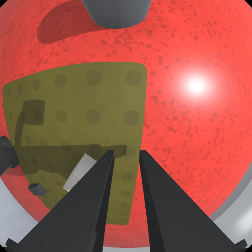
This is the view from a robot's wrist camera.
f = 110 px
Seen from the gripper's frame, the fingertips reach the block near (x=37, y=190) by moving nine inches to the left, five inches down and zero inches forward.
